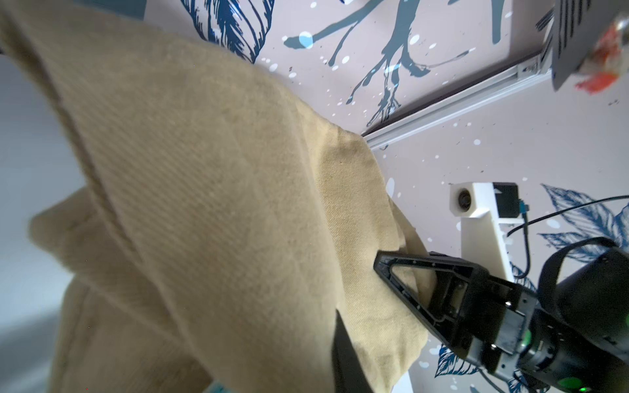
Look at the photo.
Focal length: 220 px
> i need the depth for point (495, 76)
around 47.0 centimeters
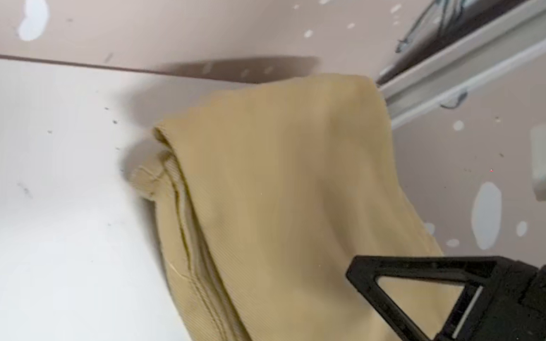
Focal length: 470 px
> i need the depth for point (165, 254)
around 26.5 centimeters
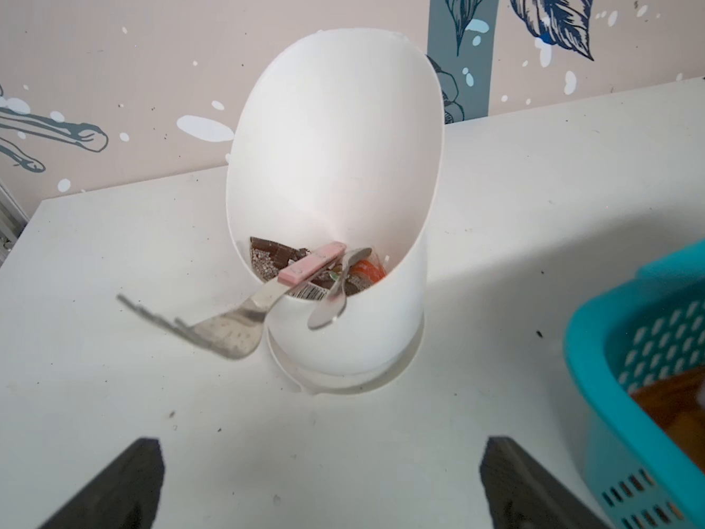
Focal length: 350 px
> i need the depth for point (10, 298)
around 31.3 centimeters
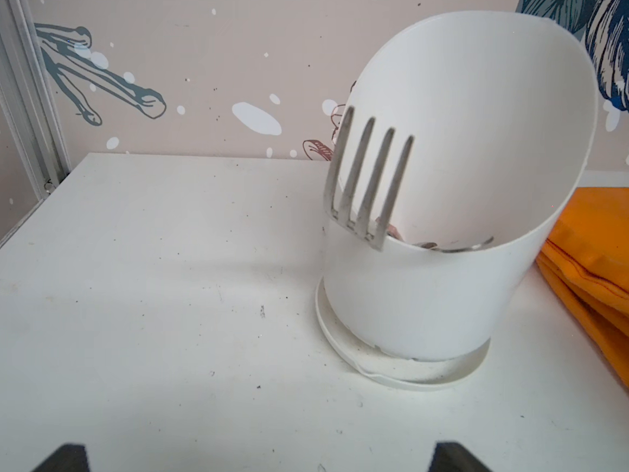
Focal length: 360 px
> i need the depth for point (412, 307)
around 19.4 centimeters
